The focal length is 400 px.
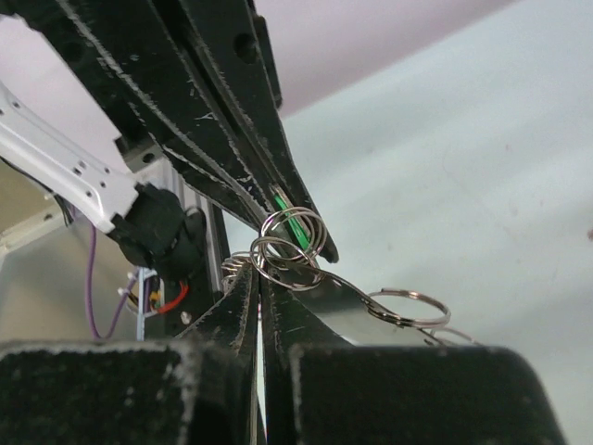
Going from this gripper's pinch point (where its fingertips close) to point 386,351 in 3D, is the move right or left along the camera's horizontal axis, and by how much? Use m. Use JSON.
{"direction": "right", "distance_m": 0.021}

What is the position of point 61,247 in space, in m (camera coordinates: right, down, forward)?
(-0.447, 0.047, 0.720)

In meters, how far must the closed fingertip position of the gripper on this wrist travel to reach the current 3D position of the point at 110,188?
0.353

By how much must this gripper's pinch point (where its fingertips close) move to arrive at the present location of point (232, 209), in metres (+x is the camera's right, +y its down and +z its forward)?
(-0.015, -0.023, 0.021)

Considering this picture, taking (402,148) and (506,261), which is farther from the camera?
(402,148)

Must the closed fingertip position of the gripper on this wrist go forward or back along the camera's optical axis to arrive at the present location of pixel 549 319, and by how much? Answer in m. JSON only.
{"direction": "forward", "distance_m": 0.226}

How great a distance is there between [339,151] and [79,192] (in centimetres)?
36.3

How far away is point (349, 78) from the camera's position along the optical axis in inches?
30.21

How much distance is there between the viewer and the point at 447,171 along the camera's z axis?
0.514 metres

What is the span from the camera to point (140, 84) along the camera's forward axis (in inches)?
4.58

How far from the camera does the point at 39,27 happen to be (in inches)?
4.29

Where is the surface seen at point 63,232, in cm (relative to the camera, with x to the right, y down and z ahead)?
(-46.2, 1.9, 75.1)

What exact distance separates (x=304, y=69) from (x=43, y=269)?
60.8 cm

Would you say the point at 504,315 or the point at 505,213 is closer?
the point at 504,315

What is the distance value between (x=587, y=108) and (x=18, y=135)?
642 millimetres

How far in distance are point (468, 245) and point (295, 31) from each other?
1.504 ft

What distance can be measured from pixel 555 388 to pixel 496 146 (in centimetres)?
28.8

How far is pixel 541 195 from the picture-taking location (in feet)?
1.483

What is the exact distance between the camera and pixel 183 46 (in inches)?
4.72

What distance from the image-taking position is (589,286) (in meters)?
0.382

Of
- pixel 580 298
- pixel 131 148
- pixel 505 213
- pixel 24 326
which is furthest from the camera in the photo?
pixel 24 326

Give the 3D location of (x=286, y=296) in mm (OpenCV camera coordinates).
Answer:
(-3, 19, 105)

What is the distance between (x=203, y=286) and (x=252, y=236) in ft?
0.324

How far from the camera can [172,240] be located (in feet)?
1.600

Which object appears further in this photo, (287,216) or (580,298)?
(580,298)

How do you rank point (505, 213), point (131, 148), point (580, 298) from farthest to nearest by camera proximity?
point (505, 213), point (580, 298), point (131, 148)

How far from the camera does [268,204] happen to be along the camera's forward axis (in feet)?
0.448
